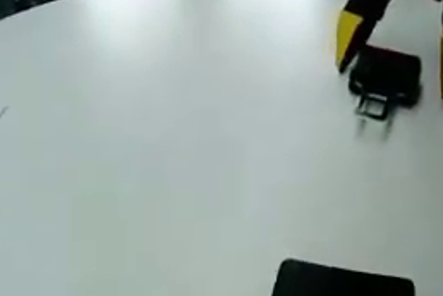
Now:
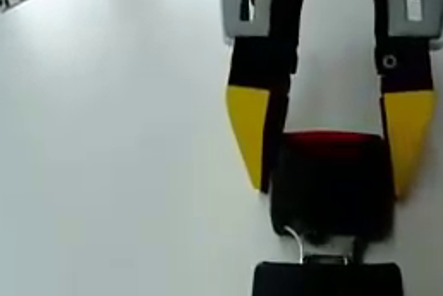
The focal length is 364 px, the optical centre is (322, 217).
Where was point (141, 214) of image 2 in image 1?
[179, 202]
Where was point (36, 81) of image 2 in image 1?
[101, 65]
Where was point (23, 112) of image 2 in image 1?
[83, 90]
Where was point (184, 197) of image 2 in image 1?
[222, 195]
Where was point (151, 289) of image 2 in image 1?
[173, 270]
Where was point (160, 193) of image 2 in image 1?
[200, 188]
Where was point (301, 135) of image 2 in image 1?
moved
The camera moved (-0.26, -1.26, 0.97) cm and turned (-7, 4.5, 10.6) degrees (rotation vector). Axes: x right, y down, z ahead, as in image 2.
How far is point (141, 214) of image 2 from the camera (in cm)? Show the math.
Same point in image 1: (179, 202)
Lens distortion: too large to triangulate
Depth by eye ≈ 16.7 cm
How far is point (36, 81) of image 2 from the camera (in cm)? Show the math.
Same point in image 1: (101, 65)
Lens distortion: too large to triangulate
Depth by eye ≈ 24.5 cm
